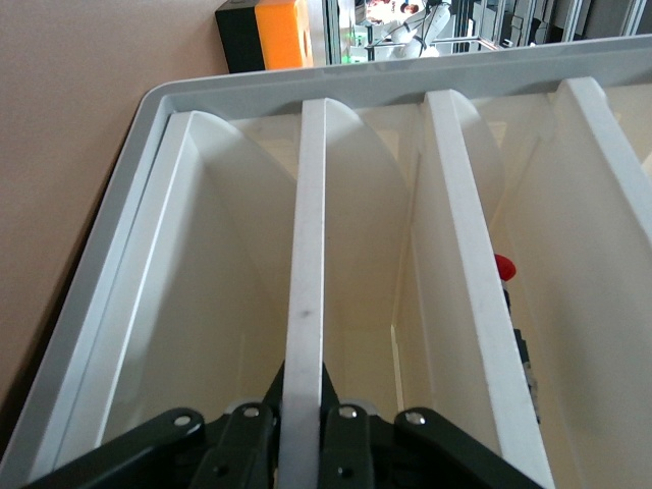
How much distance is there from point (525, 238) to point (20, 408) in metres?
0.255

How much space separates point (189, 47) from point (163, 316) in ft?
0.622

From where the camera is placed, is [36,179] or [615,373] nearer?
[36,179]

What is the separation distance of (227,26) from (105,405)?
0.979ft

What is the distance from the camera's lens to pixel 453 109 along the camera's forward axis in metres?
0.190

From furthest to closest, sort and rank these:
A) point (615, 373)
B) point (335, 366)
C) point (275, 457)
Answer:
point (335, 366) → point (615, 373) → point (275, 457)

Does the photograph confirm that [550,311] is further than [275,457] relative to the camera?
Yes

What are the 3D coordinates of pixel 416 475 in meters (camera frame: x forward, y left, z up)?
(0.105, -0.023, -0.061)

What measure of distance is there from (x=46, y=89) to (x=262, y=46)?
0.714 ft

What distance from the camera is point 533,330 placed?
23.1 cm

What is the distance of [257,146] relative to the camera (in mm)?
228

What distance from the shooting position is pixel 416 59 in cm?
19.9

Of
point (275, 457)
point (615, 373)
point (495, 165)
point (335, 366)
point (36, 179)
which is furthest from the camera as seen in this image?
point (335, 366)

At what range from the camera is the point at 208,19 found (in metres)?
0.297

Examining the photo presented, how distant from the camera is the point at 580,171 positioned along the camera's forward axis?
0.181 metres

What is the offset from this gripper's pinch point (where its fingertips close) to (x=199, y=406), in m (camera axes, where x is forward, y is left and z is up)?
(0.047, 0.060, -0.023)

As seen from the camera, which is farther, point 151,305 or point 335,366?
point 335,366

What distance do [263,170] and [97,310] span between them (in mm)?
128

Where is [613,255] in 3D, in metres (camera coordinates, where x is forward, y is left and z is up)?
(0.159, -0.116, -0.003)

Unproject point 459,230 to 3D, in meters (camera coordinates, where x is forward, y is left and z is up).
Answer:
(0.150, -0.050, 0.007)

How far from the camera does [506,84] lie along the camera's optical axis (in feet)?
0.660

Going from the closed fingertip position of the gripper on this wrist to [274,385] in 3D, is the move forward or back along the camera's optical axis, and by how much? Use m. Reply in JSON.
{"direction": "back", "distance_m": 0.029}

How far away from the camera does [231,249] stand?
0.272 metres

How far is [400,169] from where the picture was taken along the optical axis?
0.239 meters

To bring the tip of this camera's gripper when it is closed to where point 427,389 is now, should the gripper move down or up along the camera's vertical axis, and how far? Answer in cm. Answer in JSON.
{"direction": "down", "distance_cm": 2.3}

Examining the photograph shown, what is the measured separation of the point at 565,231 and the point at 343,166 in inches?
4.80

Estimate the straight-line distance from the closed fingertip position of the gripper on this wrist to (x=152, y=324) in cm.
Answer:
7.0
